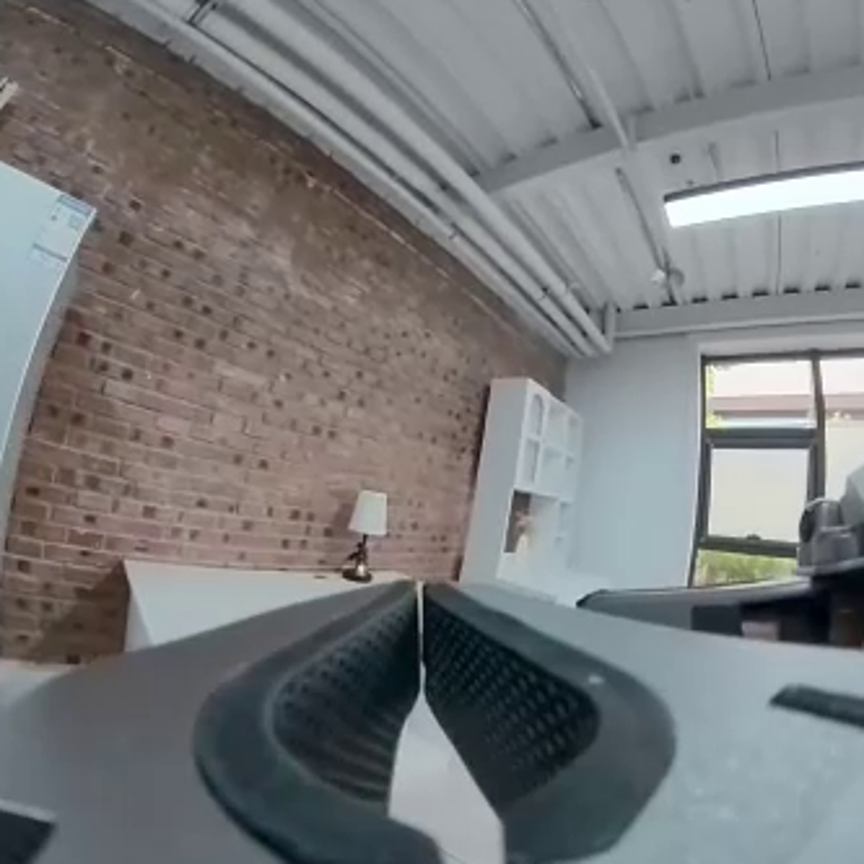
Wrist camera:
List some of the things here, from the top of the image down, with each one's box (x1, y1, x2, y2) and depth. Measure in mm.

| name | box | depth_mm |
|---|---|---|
| white cabinet | [462, 379, 592, 602] | 2458 |
| white table lamp | [342, 490, 387, 584] | 1586 |
| white cabinet | [125, 560, 363, 651] | 833 |

